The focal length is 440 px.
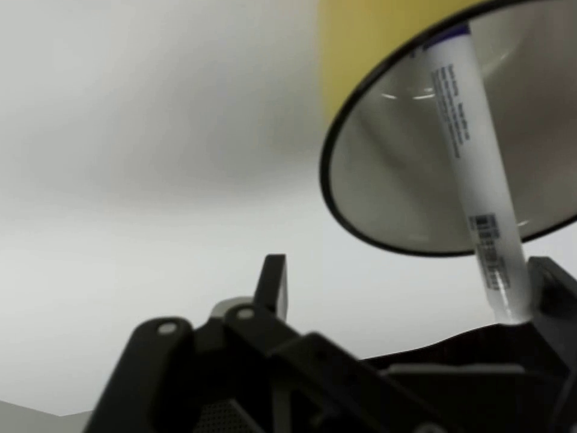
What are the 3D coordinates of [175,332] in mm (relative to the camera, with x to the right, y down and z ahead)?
(-27, 28, 108)

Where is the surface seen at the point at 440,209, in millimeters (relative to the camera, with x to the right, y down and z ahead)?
(61, -3, 173)

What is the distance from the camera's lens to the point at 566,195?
155mm

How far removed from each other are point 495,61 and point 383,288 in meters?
0.23

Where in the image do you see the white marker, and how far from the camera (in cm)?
(482, 175), 13.5 cm

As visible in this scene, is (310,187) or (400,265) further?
(400,265)

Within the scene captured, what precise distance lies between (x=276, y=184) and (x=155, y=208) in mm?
73

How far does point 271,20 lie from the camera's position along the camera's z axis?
0.17 m

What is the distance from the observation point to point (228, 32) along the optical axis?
0.18 m

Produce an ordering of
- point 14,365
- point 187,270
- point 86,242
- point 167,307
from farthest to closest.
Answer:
point 14,365 → point 167,307 → point 187,270 → point 86,242

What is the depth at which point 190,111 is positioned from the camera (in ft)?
0.68

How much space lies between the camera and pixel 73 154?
0.747 ft

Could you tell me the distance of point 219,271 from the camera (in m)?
0.32

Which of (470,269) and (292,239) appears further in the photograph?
(470,269)

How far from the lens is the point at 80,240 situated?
0.29 m

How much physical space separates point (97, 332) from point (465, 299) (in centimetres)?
32.3

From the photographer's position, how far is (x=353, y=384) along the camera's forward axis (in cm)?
8.2

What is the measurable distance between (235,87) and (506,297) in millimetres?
140
